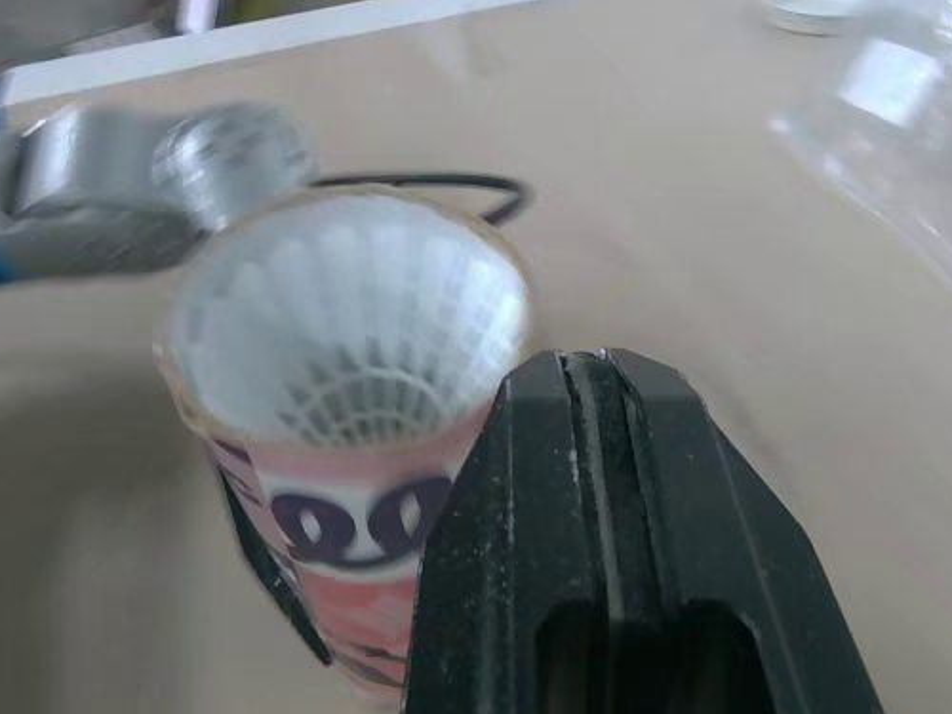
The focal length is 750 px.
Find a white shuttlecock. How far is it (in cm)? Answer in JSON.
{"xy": [355, 317], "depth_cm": 17.2}
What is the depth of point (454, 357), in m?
0.165
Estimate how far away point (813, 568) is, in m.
0.061
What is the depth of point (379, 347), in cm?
17.4
